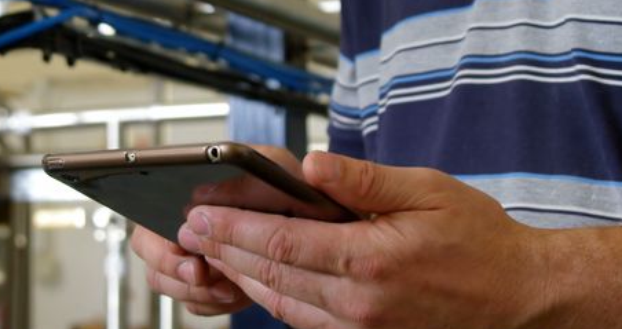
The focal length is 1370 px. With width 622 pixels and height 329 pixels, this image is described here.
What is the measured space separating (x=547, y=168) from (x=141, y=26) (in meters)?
0.56

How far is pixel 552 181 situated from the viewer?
808 mm

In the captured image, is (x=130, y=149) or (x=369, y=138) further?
(x=369, y=138)

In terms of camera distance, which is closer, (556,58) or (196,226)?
(196,226)

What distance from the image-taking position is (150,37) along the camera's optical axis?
128cm

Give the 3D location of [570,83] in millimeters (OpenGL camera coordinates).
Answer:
(151, 48, -811)

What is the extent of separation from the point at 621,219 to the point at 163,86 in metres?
2.21

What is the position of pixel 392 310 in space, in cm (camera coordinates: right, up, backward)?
(4, -7, -63)

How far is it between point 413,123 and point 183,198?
0.29m

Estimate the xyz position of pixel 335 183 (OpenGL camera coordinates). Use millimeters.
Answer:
(10, -8, -605)

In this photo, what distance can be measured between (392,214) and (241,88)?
0.77 meters

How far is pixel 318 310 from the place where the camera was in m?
0.65

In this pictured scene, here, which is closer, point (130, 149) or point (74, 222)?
point (130, 149)

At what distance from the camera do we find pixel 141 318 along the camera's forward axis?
5.80m

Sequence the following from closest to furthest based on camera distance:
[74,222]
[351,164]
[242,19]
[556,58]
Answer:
[351,164]
[556,58]
[242,19]
[74,222]

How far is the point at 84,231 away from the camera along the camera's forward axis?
5671 millimetres

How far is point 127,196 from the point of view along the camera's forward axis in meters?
0.67

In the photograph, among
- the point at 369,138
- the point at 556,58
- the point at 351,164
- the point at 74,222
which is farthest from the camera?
the point at 74,222

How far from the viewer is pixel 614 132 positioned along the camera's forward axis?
2.59 feet

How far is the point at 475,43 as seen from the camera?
2.82ft

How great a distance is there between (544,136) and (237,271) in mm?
244

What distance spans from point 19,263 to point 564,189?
183 cm

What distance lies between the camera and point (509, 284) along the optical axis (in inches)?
25.7
